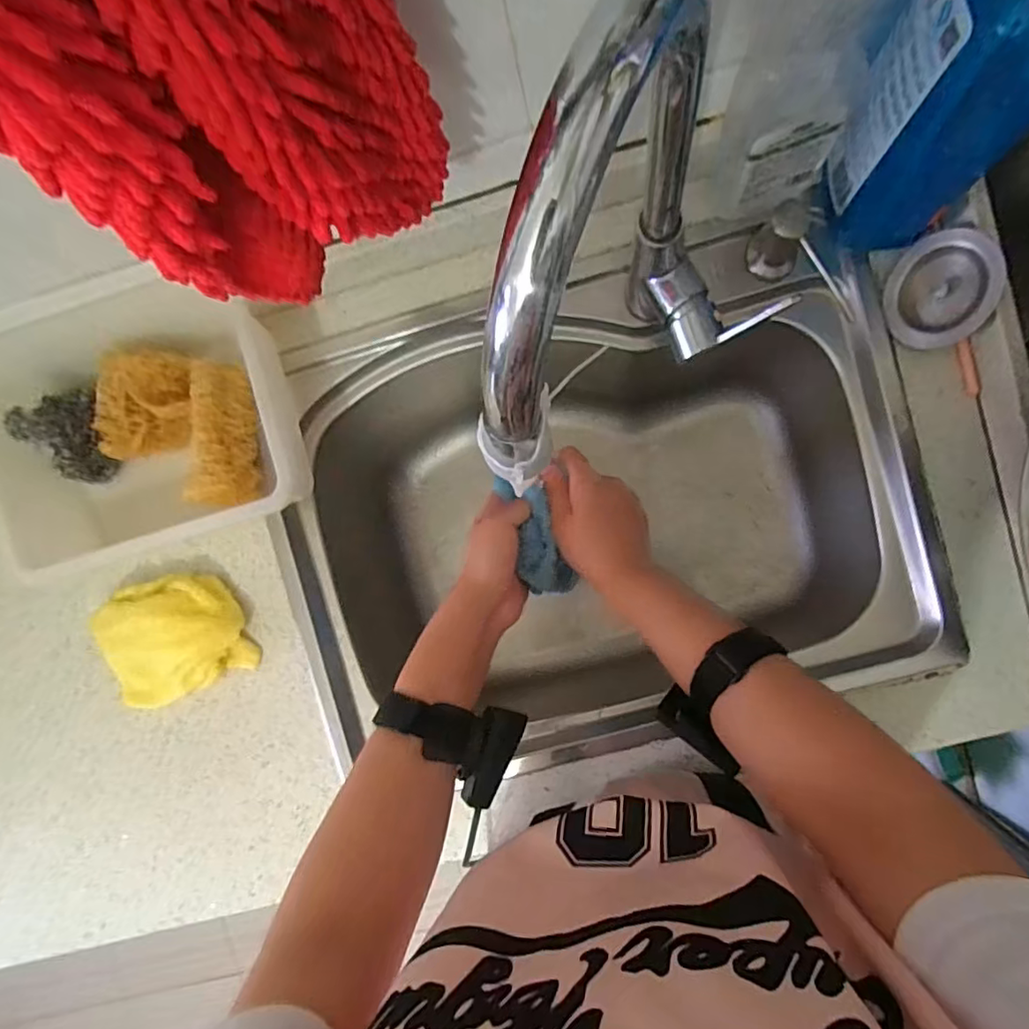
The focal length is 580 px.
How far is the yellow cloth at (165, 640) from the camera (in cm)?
52.4
